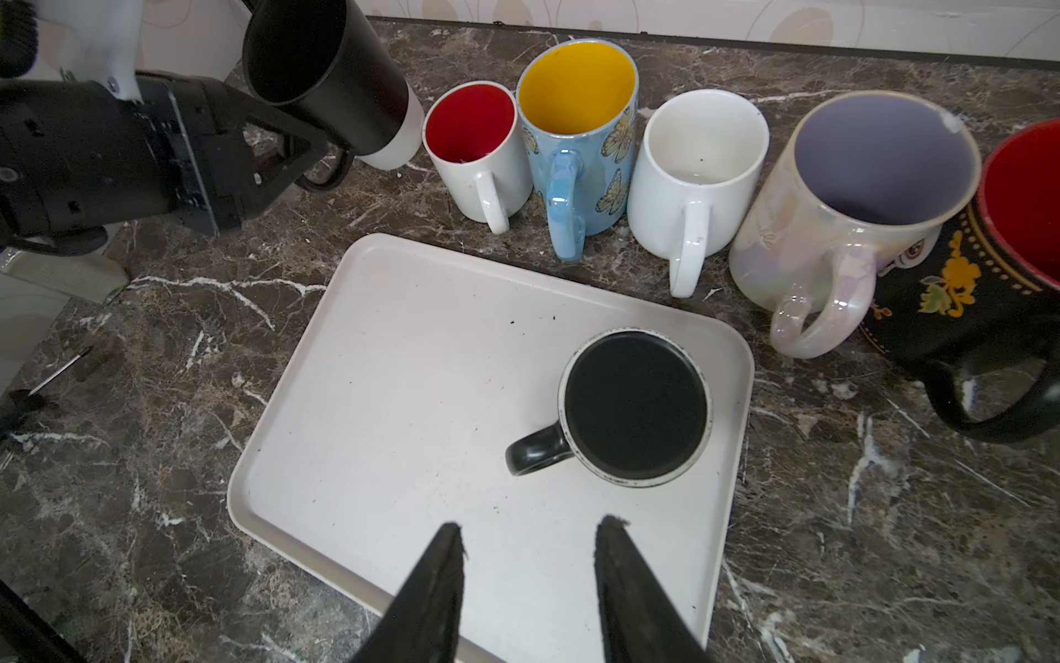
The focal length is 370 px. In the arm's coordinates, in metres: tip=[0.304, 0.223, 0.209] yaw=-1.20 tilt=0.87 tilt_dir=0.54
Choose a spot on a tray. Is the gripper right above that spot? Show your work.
Tray: pixel (401, 372)
Spot straight below the gripper: (578, 505)
Error right in the image ~ -0.152 m
Error up in the image ~ 0.102 m
Image right, in the arm's axes = (cos(yaw), sin(yaw)) = (cos(-1.20), sin(-1.20)) = (0.362, -0.932)
Image up, in the arm's axes = (-sin(yaw), cos(yaw)) = (0.932, 0.362)
Move = error right * image right + error up * image up = -0.152 * (0.362, -0.932) + 0.102 * (0.932, 0.362) = (0.040, 0.179) m
New position = tip + move = (0.304, 0.223) + (0.040, 0.179) = (0.344, 0.402) m
Length of the move = sqrt(0.040**2 + 0.179**2) = 0.183 m
Lined up (within 0.02 m)? 0.183 >= 0.02, so no
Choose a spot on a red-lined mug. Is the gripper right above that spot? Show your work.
Red-lined mug: pixel (481, 173)
Spot straight below the gripper: (578, 505)
Error right in the image ~ -0.060 m
Error up in the image ~ 0.234 m
Image right, in the arm's axes = (cos(yaw), sin(yaw)) = (cos(-1.20), sin(-1.20)) = (0.362, -0.932)
Image up, in the arm's axes = (-sin(yaw), cos(yaw)) = (0.932, 0.362)
Move = error right * image right + error up * image up = -0.060 * (0.362, -0.932) + 0.234 * (0.932, 0.362) = (0.196, 0.141) m
New position = tip + move = (0.304, 0.223) + (0.196, 0.141) = (0.500, 0.364) m
Length of the move = sqrt(0.196**2 + 0.141**2) = 0.241 m
Lined up (within 0.02 m)? 0.241 >= 0.02, so no
